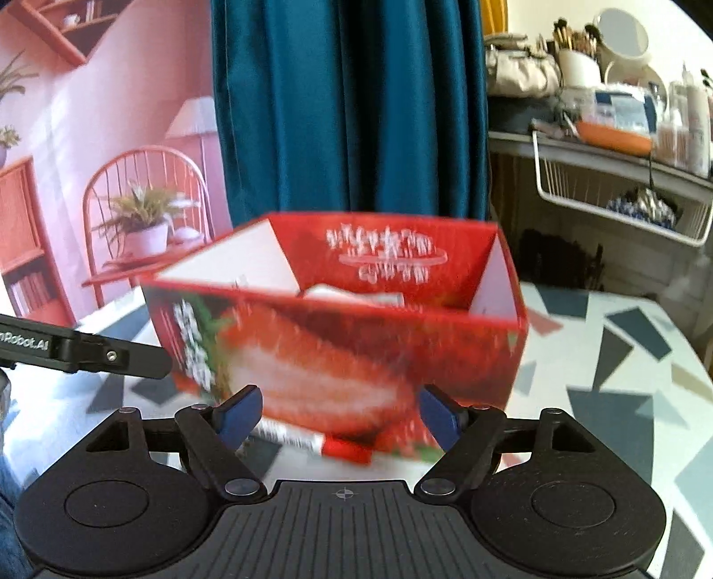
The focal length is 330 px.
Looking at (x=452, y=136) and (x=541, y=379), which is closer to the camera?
(x=541, y=379)

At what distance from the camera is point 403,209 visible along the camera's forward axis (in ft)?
1.766

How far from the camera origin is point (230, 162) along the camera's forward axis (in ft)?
1.785

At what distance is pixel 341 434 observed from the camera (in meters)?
0.240

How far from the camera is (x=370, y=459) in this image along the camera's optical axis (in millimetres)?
231

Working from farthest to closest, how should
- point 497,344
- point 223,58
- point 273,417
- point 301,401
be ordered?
point 223,58, point 273,417, point 301,401, point 497,344

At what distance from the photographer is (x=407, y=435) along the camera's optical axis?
0.217 m

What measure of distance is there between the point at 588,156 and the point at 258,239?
54.6 cm

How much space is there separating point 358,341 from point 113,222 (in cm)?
94.5

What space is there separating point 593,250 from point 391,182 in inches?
29.22

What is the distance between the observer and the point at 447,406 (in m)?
0.101

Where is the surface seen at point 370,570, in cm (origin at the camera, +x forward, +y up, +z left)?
(3.7, -3.7, -0.4)

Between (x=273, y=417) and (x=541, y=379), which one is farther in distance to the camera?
(x=541, y=379)

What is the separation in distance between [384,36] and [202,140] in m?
0.690

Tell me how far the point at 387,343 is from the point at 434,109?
0.438m

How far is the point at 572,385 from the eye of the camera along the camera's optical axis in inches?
10.83

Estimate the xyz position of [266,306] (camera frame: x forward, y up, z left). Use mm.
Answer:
(208, 3, 48)

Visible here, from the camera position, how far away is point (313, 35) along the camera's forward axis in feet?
1.248

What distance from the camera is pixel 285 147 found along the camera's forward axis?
503mm

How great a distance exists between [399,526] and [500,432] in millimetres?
44

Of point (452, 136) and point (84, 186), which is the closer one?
point (452, 136)

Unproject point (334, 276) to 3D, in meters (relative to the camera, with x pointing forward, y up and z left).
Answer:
(0.434, 0.045, 0.009)

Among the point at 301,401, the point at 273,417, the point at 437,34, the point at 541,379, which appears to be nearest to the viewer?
the point at 301,401
